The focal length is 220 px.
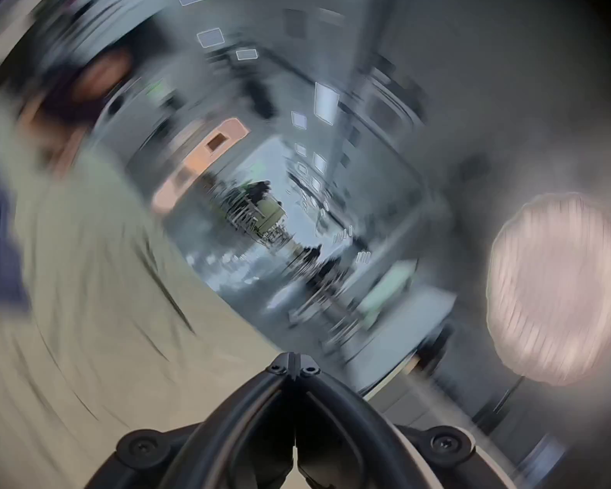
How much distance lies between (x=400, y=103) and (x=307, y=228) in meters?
4.808

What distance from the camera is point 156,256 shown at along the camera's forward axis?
2.416 feet

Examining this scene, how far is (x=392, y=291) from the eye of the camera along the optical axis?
377.8 cm

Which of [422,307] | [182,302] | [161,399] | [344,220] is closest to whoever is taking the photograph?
[161,399]

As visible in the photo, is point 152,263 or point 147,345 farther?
point 152,263

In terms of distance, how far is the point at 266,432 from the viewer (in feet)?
0.193

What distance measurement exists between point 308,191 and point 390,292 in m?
4.379

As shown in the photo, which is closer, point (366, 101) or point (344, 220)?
point (366, 101)

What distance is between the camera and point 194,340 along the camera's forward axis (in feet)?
1.764

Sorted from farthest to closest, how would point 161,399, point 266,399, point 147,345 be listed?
point 147,345, point 161,399, point 266,399

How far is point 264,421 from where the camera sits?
5.9cm

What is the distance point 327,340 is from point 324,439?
3492 mm

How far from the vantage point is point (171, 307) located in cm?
57.5

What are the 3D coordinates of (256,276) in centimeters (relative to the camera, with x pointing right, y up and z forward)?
(-80.5, -52.2, 352.4)

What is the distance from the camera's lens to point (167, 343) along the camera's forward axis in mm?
448

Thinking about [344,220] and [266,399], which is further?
[344,220]

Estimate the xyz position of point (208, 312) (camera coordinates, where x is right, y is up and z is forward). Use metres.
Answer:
(-0.351, -0.244, 0.724)

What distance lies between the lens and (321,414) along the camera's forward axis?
62mm

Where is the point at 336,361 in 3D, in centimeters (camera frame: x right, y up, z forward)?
(44.1, -157.9, 271.5)

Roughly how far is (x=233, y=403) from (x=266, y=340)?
89.1 centimetres

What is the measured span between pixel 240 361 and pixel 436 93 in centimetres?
401.7

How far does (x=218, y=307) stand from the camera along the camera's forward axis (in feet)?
2.646

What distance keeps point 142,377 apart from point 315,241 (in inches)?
261.40
